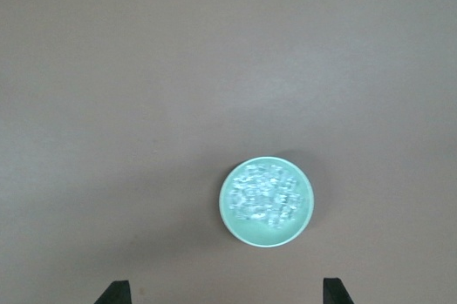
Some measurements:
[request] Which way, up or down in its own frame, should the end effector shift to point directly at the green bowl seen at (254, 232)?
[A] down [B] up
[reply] A
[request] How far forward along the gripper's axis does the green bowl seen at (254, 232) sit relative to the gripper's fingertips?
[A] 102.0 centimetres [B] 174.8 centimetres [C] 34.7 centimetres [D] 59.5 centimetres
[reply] C
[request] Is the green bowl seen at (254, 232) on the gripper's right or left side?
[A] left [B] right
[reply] B
